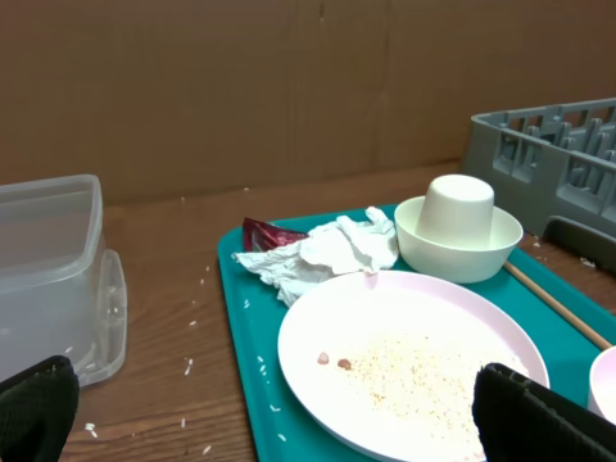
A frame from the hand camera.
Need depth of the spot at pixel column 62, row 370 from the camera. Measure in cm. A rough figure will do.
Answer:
9
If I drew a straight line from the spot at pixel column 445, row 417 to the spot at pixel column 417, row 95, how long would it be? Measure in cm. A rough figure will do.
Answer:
50
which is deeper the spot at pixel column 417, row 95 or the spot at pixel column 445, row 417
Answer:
spot at pixel column 417, row 95
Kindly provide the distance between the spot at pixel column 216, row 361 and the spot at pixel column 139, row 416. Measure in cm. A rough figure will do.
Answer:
7
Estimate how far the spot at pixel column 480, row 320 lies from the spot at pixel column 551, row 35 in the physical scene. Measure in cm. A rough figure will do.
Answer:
55
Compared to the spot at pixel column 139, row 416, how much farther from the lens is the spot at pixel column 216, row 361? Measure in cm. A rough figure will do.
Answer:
5
